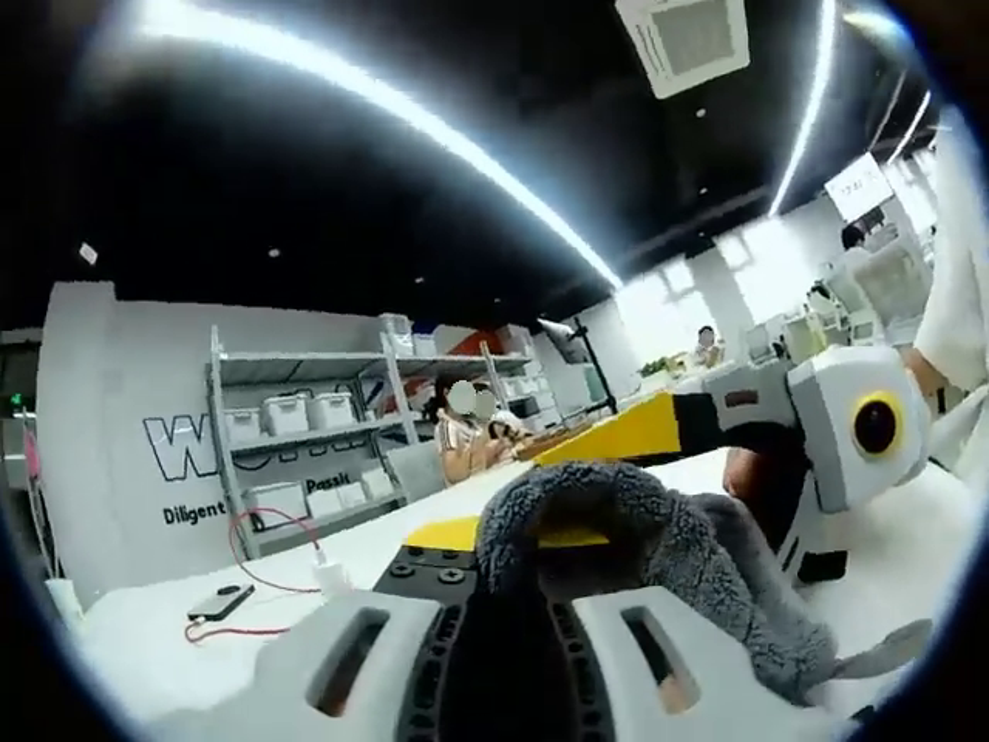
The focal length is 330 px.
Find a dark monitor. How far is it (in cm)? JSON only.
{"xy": [564, 339], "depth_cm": 219.3}
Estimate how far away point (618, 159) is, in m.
2.48
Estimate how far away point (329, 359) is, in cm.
226.3
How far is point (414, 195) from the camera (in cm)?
224.0
